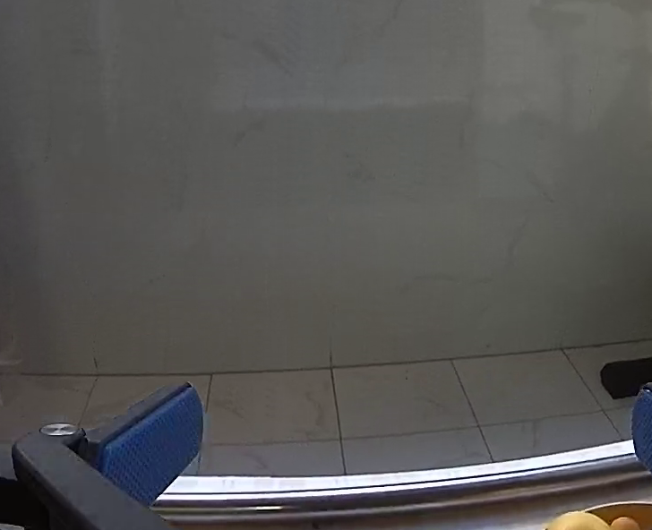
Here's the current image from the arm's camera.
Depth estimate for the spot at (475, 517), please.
I'd say 53.2 cm.
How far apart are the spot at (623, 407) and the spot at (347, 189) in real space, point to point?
Roughly 80.6 cm in a straight line.
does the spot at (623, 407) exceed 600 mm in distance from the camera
yes
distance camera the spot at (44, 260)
Close to 149.4 cm.
